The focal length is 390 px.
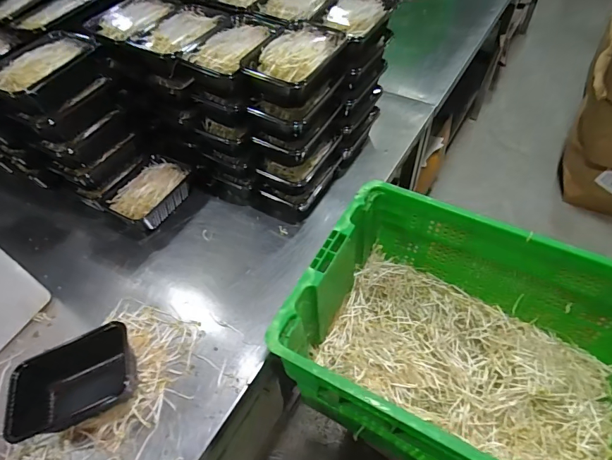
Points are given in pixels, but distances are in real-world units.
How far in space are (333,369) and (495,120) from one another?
1.970 m

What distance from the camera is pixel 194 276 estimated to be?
30.68 inches

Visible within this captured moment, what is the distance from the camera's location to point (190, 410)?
0.615 meters

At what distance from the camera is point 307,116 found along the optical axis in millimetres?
674

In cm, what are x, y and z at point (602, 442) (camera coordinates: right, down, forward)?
(50.7, 36.4, 67.3)

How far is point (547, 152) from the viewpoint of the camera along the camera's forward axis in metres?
1.988

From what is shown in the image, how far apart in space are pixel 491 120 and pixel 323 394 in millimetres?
2086

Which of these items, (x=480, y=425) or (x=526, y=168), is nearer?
(x=480, y=425)

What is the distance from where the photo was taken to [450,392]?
0.727 meters

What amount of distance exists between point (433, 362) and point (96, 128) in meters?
0.799

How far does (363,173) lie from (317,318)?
0.364m

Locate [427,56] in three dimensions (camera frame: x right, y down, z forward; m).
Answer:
(0.389, -0.556, 1.259)

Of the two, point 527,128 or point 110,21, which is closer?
point 110,21

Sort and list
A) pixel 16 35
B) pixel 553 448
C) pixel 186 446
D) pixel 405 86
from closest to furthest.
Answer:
pixel 186 446 → pixel 553 448 → pixel 16 35 → pixel 405 86

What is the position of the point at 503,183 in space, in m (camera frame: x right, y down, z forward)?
(1.052, -0.246, 2.100)

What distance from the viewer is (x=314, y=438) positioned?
130.0cm

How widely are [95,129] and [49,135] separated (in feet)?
0.285

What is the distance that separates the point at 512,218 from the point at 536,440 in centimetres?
122.8

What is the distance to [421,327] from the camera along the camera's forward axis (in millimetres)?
796

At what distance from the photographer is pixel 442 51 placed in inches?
49.09

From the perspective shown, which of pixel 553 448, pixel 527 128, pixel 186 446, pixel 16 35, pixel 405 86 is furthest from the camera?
pixel 527 128

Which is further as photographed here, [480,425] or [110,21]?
[110,21]

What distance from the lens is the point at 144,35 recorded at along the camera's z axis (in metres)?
0.746
